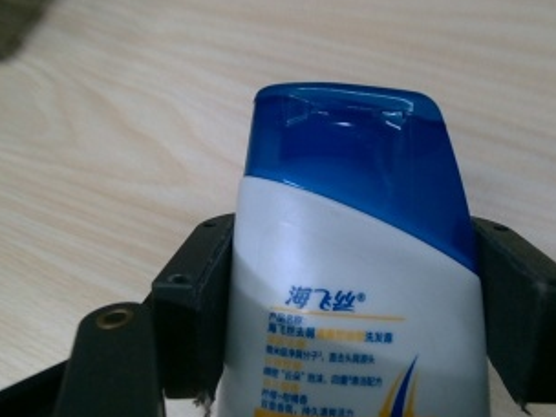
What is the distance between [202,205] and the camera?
0.155 meters

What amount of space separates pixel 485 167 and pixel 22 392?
143 millimetres

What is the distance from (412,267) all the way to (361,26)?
130mm

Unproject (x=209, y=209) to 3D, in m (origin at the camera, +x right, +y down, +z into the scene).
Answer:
(-0.026, 0.000, 0.154)

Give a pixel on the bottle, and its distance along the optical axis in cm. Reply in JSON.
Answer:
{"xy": [353, 267], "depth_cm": 7.3}

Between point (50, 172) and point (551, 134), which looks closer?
point (551, 134)

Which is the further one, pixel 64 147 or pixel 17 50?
pixel 17 50

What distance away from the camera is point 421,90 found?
0.153m

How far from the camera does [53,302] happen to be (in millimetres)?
155

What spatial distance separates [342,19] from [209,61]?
0.061 meters

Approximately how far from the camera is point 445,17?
16.1 cm

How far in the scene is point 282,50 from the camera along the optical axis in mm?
172

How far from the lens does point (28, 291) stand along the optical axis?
15.8 cm

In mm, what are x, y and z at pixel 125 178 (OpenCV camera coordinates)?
(-61, -12, 166)

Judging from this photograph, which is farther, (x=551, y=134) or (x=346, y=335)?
(x=551, y=134)

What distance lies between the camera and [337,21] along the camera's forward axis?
17.1cm

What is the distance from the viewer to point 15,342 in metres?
0.153

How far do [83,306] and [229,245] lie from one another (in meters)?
0.093
